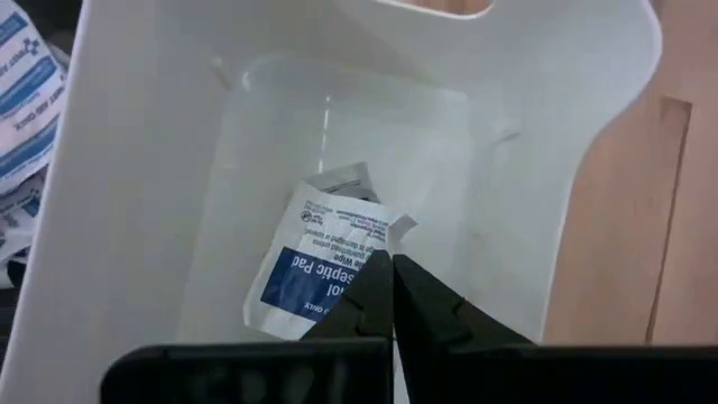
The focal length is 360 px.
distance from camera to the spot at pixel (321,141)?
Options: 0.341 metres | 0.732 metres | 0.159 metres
0.159 metres
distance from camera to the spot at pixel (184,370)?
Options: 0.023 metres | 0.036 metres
0.036 metres
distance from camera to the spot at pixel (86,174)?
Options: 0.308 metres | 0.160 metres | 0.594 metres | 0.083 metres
0.083 metres
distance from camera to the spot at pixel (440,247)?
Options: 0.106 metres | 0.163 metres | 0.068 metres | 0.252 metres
0.163 metres
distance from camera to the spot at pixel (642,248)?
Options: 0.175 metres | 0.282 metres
0.175 metres
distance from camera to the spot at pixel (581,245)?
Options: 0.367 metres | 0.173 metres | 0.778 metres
0.173 metres
